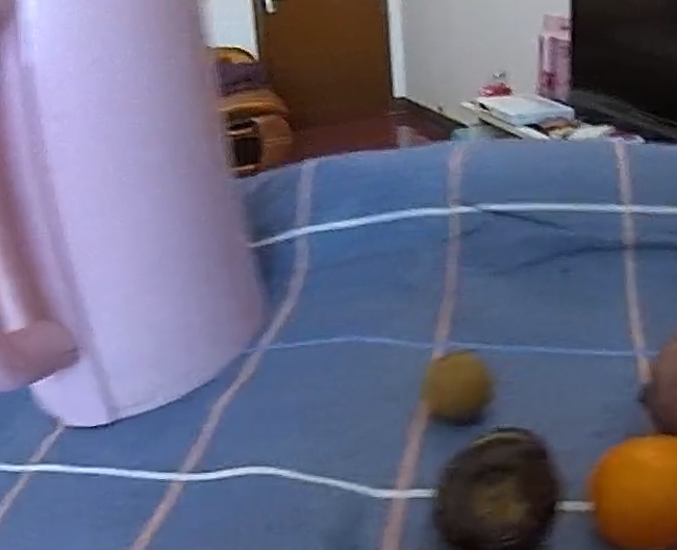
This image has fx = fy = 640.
Seen from the camera, the spot at pixel (358, 21) lies at a depth of 4113 mm.
Of the two, the spot at pixel (136, 380) and the spot at pixel (593, 17), the one nearest the camera is the spot at pixel (136, 380).
The camera depth at the spot at pixel (498, 385) is 253 mm.
The estimated depth of the spot at pixel (287, 408) from the camera is 263 mm.
The real-world distance between the spot at pixel (593, 17) and the spot at pixel (287, 408) is approximately 1949 mm.
